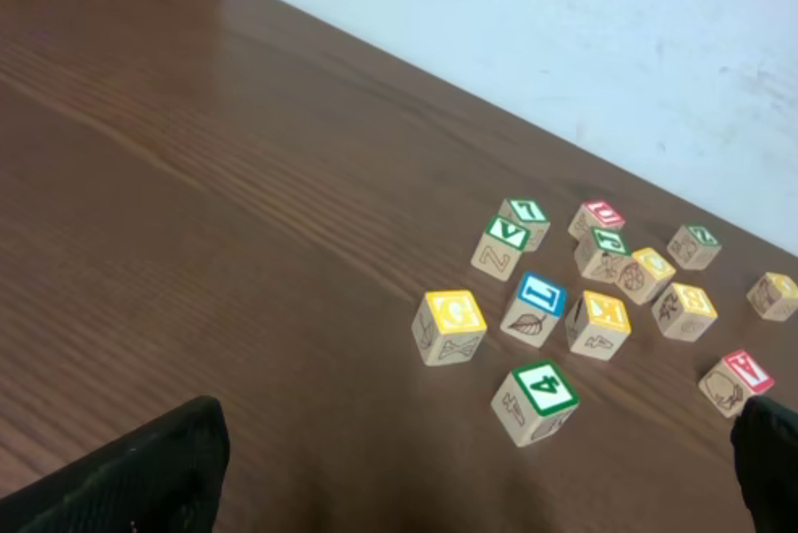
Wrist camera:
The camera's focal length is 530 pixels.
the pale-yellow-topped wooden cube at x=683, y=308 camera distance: 38 cm.
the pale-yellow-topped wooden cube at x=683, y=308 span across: 4 cm.
